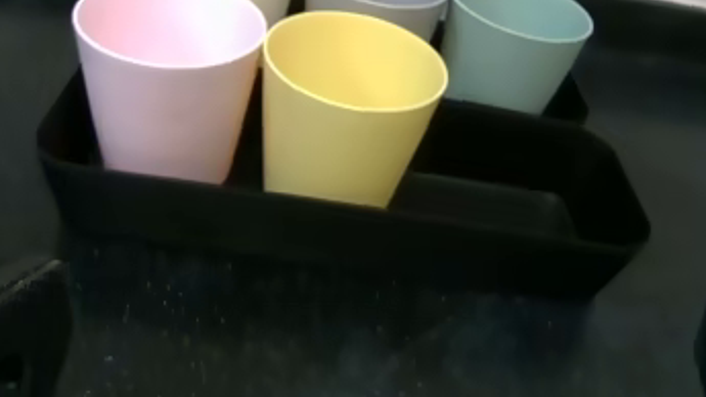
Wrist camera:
To fit around the yellow cup near <353, 70>, the fingers should spread 6 centimeters.
